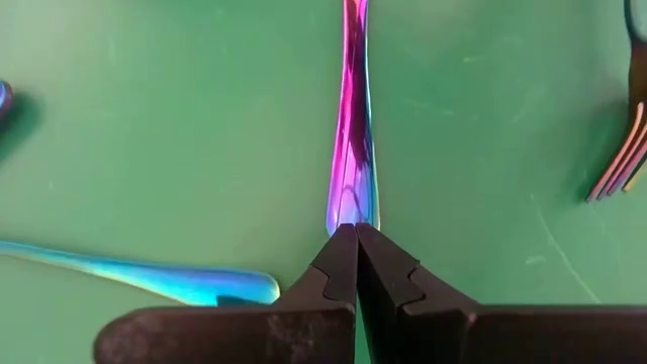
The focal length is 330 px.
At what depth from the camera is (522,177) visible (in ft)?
0.413

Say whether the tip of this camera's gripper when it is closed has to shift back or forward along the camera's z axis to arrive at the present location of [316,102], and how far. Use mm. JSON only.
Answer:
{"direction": "forward", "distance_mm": 24}

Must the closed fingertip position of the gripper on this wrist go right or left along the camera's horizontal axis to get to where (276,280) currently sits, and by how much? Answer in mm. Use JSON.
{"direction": "left", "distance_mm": 28}

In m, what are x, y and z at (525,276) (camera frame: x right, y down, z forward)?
(0.072, 0.033, 0.117)

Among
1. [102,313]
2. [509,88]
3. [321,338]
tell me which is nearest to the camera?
[321,338]

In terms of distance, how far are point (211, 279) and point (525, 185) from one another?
0.123 meters

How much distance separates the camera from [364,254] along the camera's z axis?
83mm

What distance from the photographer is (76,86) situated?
13.4 centimetres

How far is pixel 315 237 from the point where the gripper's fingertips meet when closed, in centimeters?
1.8

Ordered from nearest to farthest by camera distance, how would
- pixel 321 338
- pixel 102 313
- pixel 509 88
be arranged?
pixel 321 338 → pixel 102 313 → pixel 509 88

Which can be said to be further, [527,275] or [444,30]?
[444,30]

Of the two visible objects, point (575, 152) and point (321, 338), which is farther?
point (575, 152)

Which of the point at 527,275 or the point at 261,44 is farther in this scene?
the point at 261,44

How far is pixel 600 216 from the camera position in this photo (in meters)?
0.122

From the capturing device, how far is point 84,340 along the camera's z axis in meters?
0.111

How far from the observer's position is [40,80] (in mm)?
135

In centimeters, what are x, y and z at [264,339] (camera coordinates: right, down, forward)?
(-0.7, 1.7, 3.5)

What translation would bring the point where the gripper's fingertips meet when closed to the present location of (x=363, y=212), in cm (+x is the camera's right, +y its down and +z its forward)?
(0.4, -0.9, 1.3)

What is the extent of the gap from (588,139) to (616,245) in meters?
0.042

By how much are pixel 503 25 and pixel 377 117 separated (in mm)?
72

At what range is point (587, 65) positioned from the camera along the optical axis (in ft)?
0.451

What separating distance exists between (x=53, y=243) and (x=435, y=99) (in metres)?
0.156

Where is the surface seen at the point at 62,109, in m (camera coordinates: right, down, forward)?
(-0.107, -0.031, 0.132)

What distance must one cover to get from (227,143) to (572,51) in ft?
0.494

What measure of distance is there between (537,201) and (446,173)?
0.119ft

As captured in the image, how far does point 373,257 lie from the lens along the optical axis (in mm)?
80

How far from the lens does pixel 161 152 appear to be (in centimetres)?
12.8
